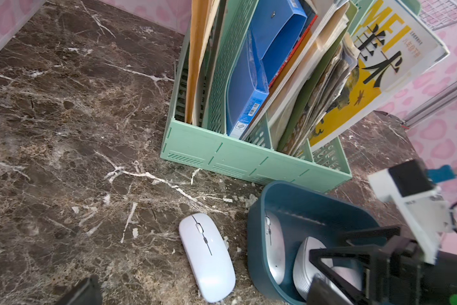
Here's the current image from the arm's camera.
Question: What does the white mouse seen at (200, 237) measure across?
Answer: I'd put it at 2.2 inches.

Question: Give me the depth of the white mouse seen at (200, 237).
Answer: Roughly 11.8 inches from the viewpoint.

